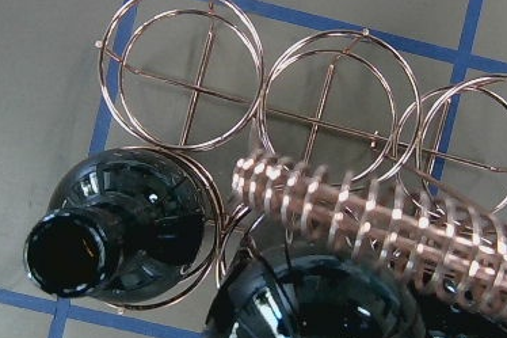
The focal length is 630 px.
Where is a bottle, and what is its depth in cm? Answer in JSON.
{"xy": [118, 236], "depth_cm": 20.0}
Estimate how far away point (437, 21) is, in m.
0.443
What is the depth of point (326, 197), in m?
0.129
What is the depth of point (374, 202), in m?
0.128
